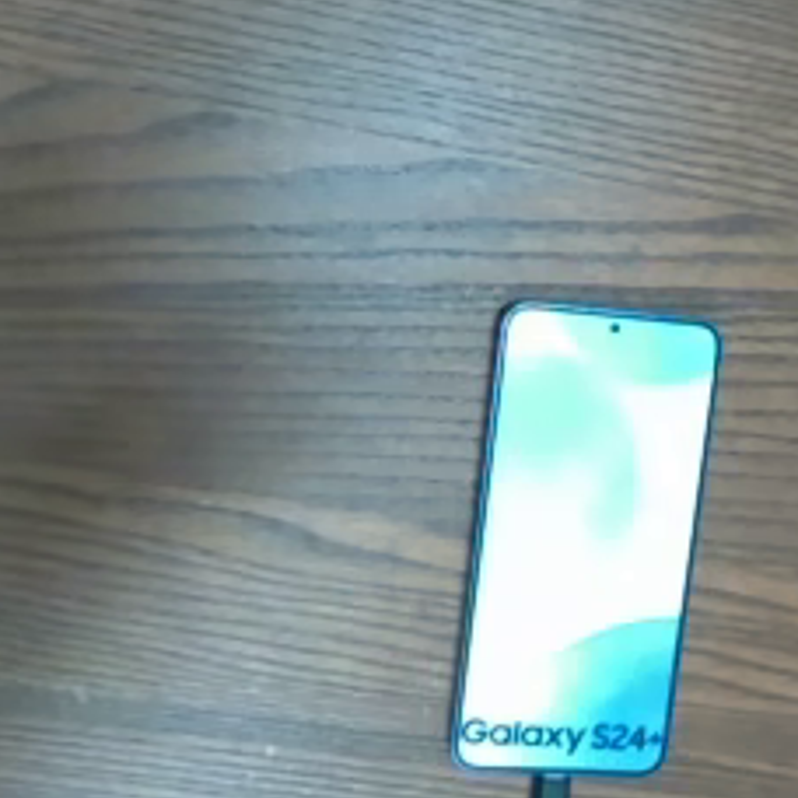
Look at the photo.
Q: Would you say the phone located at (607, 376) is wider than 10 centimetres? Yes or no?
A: no
